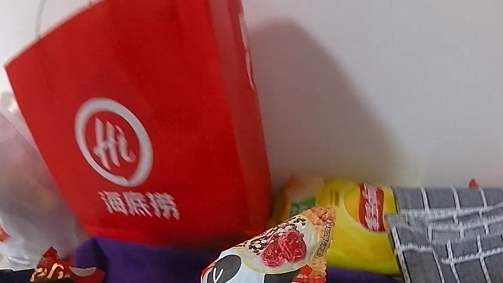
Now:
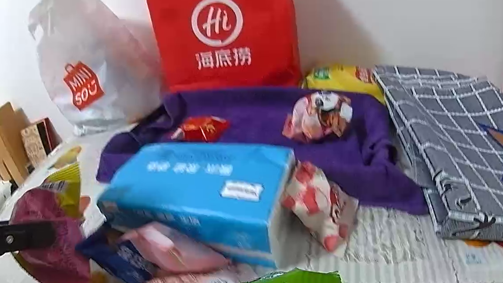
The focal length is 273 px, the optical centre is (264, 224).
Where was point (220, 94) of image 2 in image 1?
[144, 254]
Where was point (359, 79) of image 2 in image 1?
[363, 224]
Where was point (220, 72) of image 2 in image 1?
[139, 222]
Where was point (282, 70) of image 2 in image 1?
[231, 229]
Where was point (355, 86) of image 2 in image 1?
[358, 246]
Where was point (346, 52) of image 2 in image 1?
[344, 153]
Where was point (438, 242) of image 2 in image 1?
out of view
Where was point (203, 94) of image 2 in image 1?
[124, 250]
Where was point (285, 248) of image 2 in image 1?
out of view
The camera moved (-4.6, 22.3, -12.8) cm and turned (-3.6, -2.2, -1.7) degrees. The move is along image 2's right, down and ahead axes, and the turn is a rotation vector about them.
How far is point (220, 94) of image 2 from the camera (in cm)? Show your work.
Match in image 1: (144, 254)
Lens distortion: too large to triangulate
Depth by eye ≈ 40.5 cm
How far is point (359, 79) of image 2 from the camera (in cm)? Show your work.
Match in image 1: (363, 224)
Lens distortion: too large to triangulate
Depth by eye ≈ 37.8 cm
